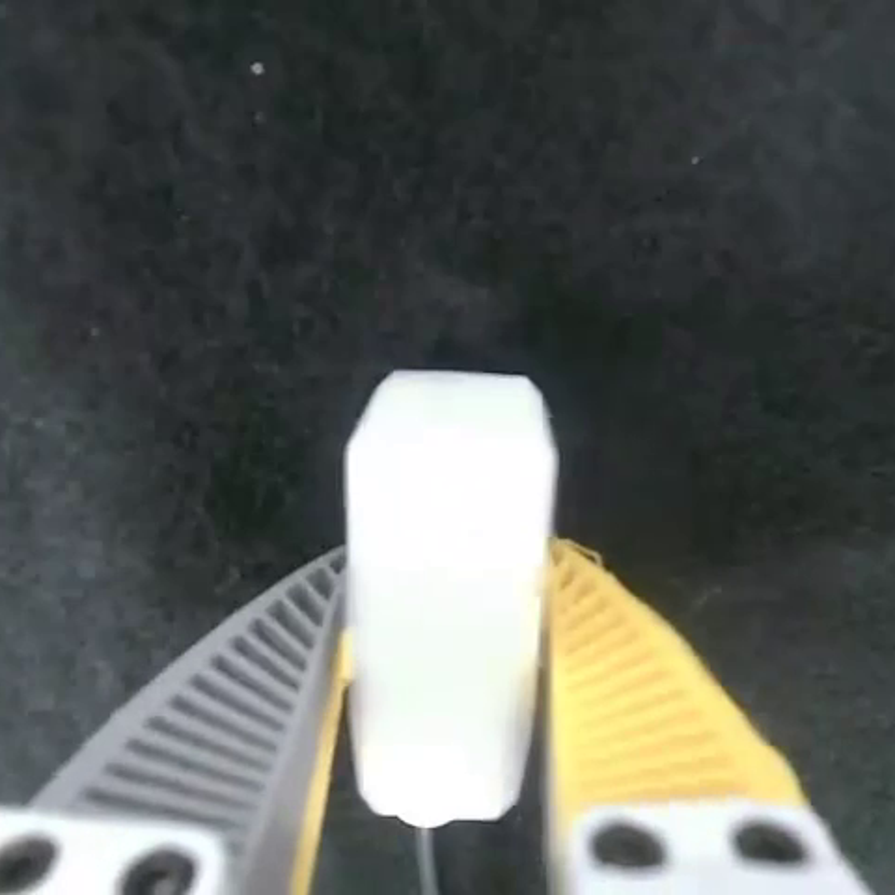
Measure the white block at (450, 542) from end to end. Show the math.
Actual size ≈ 6.0 cm
Edge pixels: (450, 371), (450, 821)
Size in the image = 821 - 371 = 450 px
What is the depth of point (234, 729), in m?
0.089
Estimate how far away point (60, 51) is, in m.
0.098
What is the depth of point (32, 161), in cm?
10.2
